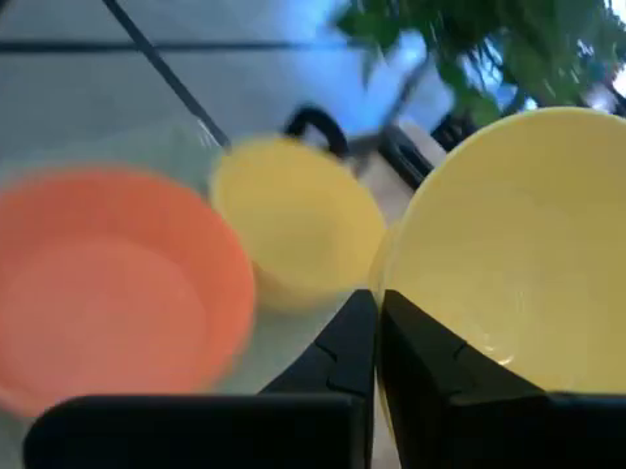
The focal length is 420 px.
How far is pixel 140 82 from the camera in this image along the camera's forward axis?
1588 mm

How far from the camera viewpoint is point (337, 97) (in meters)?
2.182

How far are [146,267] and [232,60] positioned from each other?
6.317ft

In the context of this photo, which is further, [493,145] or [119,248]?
[119,248]

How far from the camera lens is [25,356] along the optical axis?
0.192 metres

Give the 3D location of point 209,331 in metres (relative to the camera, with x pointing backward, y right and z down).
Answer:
(-0.220, -0.053, 0.050)

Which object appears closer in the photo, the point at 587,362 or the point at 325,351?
the point at 325,351

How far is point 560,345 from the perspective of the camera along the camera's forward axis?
0.145 meters

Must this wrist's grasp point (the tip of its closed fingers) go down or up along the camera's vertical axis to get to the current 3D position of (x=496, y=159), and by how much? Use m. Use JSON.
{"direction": "up", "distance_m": 0.043}

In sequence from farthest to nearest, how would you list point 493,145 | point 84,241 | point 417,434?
1. point 84,241
2. point 493,145
3. point 417,434

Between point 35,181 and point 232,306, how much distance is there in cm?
10.6

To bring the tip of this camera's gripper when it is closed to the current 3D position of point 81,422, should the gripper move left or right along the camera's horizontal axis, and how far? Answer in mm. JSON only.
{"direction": "left", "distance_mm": 37}

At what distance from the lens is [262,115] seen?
181.1 centimetres

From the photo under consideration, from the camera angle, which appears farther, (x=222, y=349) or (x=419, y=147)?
(x=419, y=147)

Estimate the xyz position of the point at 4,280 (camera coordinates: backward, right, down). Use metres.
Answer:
(-0.200, -0.141, 0.021)

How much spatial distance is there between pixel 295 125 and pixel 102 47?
1.322 metres

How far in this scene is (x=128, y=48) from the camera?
5.512ft

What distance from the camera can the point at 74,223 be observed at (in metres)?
0.224

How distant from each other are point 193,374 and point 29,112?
1.397m

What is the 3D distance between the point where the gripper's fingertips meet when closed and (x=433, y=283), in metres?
0.036

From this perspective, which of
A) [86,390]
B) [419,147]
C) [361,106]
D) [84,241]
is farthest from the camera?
[361,106]

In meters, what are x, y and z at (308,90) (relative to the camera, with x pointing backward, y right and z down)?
(-2.098, -0.020, -0.712)

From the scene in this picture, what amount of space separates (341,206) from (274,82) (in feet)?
6.102

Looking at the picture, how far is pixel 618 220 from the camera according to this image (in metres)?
0.138

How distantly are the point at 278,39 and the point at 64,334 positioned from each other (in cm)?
233.7

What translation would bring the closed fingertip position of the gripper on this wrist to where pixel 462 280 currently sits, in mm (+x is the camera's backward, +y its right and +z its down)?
(-32, 34, -4)

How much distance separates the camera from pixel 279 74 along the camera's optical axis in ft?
6.771
